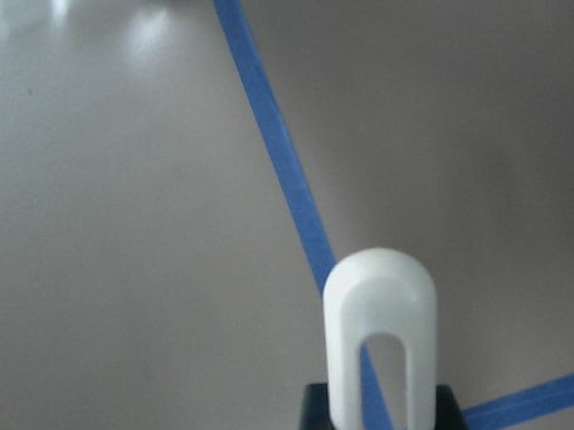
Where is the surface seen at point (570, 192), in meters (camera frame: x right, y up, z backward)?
(0.101, 0.008, -0.200)

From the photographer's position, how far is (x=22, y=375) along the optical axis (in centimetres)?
25.5

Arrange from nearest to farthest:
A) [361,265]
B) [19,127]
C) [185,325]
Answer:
1. [361,265]
2. [185,325]
3. [19,127]

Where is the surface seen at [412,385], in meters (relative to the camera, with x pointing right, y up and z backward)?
(0.028, -0.039, -0.131)

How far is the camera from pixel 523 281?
201mm

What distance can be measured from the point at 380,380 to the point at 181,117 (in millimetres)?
133

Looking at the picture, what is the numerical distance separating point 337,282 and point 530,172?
11.0 cm

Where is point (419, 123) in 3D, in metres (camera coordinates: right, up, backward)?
(0.050, 0.035, -0.219)

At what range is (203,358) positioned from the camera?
0.23 metres

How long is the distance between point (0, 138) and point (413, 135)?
18.5 cm

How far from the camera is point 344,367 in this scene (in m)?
0.13

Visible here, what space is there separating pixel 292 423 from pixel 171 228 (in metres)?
0.09

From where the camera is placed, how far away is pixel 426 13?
0.22 meters

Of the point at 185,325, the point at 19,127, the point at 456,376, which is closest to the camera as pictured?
the point at 456,376

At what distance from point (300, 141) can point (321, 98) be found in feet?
0.06

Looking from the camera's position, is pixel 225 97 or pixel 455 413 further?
pixel 225 97

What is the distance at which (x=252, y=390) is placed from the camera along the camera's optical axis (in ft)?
0.74

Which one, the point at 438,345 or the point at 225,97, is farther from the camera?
the point at 225,97

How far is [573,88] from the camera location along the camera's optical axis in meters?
0.20

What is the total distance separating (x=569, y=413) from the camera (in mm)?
191

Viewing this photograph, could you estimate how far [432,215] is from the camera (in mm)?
213

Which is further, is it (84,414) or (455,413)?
(84,414)

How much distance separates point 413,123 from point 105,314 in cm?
14.7
